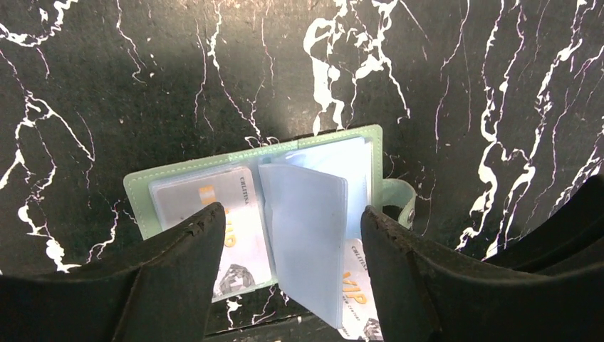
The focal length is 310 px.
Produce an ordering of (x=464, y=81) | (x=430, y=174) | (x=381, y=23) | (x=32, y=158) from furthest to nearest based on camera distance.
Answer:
(x=430, y=174) > (x=464, y=81) > (x=381, y=23) > (x=32, y=158)

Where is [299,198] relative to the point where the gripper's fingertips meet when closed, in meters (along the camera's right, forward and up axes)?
(0.004, 0.022, 0.004)

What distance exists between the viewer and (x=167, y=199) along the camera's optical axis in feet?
0.581

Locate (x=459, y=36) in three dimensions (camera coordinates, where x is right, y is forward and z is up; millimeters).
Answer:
(107, 199, 89)

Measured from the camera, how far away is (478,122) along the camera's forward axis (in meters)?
0.229

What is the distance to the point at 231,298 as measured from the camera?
224 mm

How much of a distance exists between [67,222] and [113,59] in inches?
3.75

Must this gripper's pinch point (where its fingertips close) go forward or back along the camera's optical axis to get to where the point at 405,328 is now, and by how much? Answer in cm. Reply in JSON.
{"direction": "back", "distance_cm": 6.1}

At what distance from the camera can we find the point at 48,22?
0.138 m

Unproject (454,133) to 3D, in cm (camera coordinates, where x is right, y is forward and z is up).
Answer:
(11.6, 22.6, 3.0)

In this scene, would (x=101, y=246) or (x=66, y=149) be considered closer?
(x=66, y=149)

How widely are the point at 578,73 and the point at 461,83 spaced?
4.36 inches

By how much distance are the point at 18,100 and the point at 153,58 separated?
65 millimetres

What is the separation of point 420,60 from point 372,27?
41 mm

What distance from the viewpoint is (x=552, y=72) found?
0.759ft

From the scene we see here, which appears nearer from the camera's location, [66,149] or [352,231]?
[66,149]

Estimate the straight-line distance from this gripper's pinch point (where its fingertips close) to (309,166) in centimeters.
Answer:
4.6

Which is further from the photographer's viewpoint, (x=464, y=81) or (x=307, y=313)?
(x=307, y=313)

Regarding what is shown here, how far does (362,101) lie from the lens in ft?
0.643

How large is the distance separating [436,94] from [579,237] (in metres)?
0.119

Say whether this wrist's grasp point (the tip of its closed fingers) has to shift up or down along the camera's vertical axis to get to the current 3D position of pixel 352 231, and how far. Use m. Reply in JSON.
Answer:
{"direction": "down", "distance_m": 0.020}

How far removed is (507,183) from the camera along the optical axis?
261mm

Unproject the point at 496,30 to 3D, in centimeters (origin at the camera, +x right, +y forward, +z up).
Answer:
(13.5, 20.5, 9.6)

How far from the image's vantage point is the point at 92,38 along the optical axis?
0.474 ft

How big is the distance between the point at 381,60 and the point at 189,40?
0.367 ft

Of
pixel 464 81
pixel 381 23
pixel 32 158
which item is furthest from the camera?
pixel 464 81

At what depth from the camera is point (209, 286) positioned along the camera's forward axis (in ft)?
0.407
